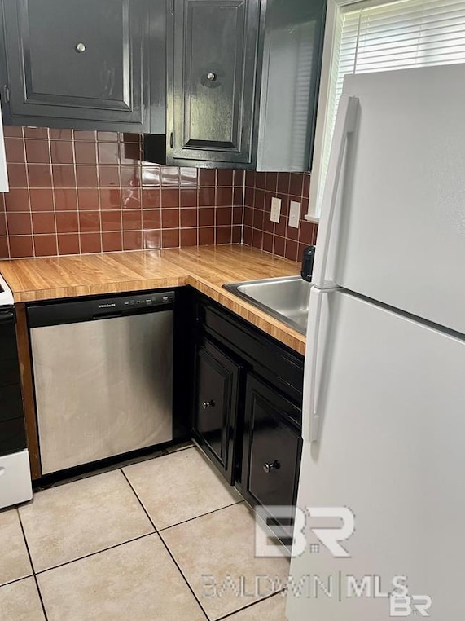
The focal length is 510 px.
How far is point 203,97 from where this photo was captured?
227 cm

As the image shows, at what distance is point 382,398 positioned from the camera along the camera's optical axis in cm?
116

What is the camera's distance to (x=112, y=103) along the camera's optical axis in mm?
2168

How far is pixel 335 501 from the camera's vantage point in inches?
53.4

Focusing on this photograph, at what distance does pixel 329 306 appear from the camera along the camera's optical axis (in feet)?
4.11

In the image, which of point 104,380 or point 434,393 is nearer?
point 434,393

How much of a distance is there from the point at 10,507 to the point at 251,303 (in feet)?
4.47

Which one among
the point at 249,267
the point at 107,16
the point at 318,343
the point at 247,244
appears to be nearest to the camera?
the point at 318,343

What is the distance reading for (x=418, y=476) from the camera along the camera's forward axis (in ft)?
3.61

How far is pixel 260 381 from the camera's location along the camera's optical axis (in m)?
1.95

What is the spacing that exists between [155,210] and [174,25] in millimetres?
899

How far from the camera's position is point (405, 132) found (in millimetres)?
1018

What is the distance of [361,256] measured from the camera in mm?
1155

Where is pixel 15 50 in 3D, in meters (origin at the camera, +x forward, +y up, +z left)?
(1.94, 1.00, 0.83)

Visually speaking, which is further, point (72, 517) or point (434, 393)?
point (72, 517)

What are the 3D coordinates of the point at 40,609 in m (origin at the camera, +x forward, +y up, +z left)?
(1.72, -1.01, 0.65)

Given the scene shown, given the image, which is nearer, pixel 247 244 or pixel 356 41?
pixel 356 41

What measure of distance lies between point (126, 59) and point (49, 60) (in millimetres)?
318

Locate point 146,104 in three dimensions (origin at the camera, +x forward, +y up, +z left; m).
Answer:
(2.23, 0.90, 0.38)

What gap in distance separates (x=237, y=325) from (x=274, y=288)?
0.37 metres

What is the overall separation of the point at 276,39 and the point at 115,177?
100cm

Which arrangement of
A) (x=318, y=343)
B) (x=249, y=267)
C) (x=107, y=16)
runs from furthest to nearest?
1. (x=249, y=267)
2. (x=107, y=16)
3. (x=318, y=343)

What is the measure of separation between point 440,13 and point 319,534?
5.87 feet
